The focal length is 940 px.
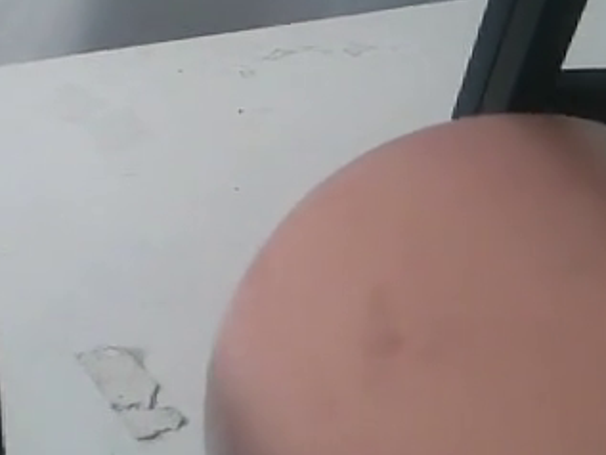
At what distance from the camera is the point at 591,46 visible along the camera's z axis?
0.603 meters

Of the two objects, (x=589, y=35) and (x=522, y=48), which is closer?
(x=522, y=48)

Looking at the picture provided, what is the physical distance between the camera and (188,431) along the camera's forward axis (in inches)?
14.52

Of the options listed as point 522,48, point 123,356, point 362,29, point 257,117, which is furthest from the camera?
point 362,29

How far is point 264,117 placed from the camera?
512 millimetres

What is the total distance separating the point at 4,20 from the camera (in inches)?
23.27

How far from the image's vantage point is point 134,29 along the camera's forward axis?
63.3 cm

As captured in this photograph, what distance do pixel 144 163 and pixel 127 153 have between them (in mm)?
11

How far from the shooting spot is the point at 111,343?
39.2cm

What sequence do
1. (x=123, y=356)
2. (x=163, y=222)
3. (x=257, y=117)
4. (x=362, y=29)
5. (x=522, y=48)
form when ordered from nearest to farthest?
(x=522, y=48), (x=123, y=356), (x=163, y=222), (x=257, y=117), (x=362, y=29)

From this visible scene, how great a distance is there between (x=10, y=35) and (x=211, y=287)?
281 millimetres

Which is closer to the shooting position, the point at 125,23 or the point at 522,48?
the point at 522,48

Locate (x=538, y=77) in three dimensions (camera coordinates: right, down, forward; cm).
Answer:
(5.4, -3.5, 22.3)

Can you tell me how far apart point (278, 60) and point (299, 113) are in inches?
1.98

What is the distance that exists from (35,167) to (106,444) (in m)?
0.161

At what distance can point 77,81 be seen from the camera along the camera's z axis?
0.513 meters

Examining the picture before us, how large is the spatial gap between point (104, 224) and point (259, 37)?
0.185 meters

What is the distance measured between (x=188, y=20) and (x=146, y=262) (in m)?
0.270

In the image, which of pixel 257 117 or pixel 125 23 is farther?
pixel 125 23

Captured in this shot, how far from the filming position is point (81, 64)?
1.724ft

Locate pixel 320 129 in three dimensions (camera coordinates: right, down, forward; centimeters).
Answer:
(0.9, -5.3, 51.2)

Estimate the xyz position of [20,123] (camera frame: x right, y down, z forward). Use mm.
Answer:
(-149, -54, 481)

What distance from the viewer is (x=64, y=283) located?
0.410m
